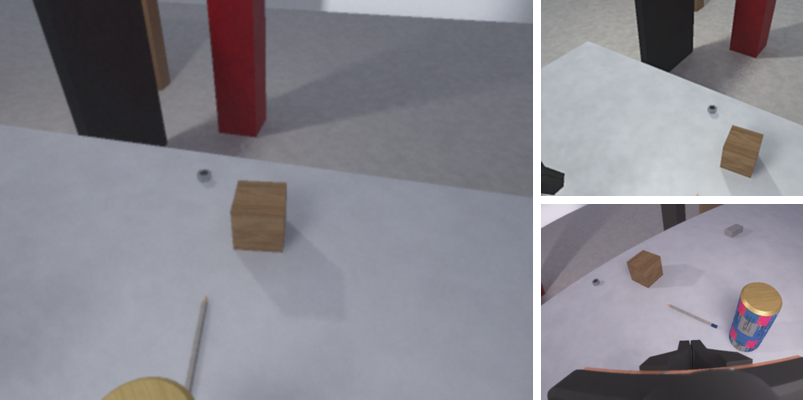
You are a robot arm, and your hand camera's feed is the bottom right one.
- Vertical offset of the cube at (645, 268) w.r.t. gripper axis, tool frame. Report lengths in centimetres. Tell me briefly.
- Shift 10.5 centimetres up to line up.
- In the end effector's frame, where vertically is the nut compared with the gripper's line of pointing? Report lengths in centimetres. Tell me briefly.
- Estimate: 8.0 centimetres up.
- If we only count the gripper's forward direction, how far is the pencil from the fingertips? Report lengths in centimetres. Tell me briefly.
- 21.6 centimetres more.
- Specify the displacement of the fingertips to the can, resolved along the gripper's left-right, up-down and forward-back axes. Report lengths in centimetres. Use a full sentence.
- You'd move 9.5 centimetres to the right, 2.0 centimetres up and 7.8 centimetres forward.
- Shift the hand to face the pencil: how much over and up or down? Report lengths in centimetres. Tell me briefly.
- I'd say 2.2 centimetres to the right and 0.2 centimetres up.
